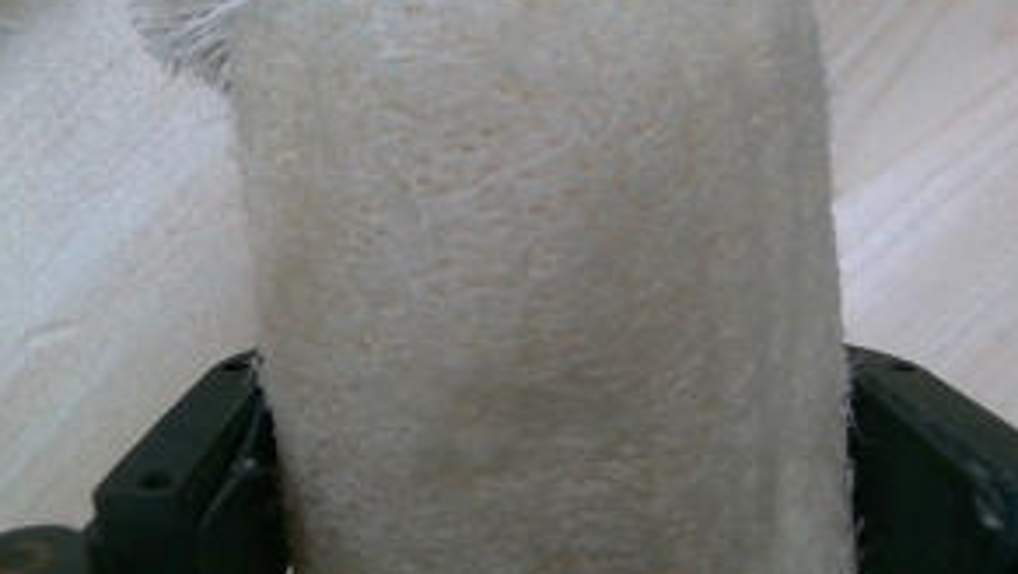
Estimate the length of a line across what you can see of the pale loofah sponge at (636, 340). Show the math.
Real span ≈ 5.8 cm
Endpoints: (266, 366), (842, 326)
Span in pixels = √((842 − 266)² + (366 − 326)²) = 577 px
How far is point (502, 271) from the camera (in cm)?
6.2
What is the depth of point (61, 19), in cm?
10.4
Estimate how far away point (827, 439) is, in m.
0.078
